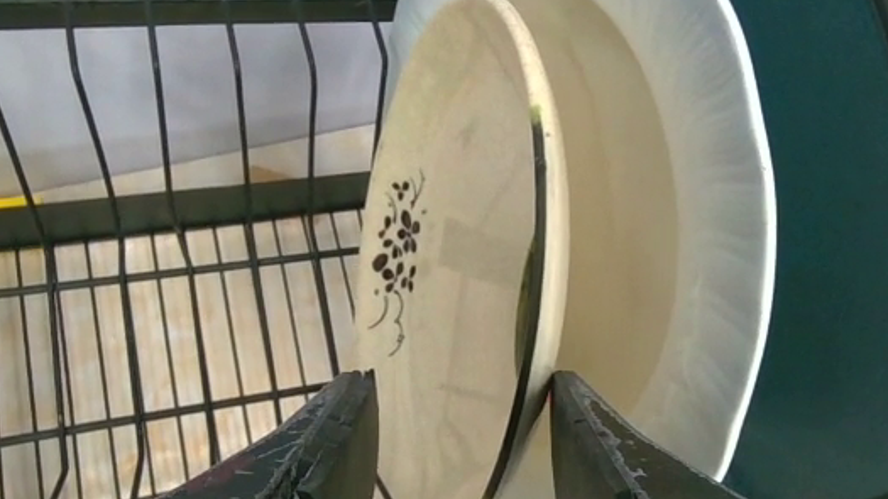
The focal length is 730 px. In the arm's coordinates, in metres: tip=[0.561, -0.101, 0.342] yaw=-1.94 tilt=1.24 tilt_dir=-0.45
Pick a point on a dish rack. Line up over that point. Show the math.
Dish rack: pixel (46, 345)
Where the gripper would land: (437, 403)
Gap right in the image ≈ -0.165 m
Gap up in the image ≈ 0.078 m
Image right, in the arm's axes = (cos(yaw), sin(yaw)) = (cos(-1.94), sin(-1.94)) = (-0.361, -0.933)
Image up, in the arm's axes = (-sin(yaw), cos(yaw)) = (0.933, -0.361)
Move = gap right · image right + gap up · image up = -0.165 · (-0.361, -0.933) + 0.078 · (0.933, -0.361) = (0.132, 0.126) m
Target = tip + move = (0.561, -0.101) + (0.132, 0.126) = (0.693, 0.025) m
Length of the move = √(0.132² + 0.126²) = 0.182 m
Lined up already (within 0.02 m)? 0.182 ≥ 0.02, so no
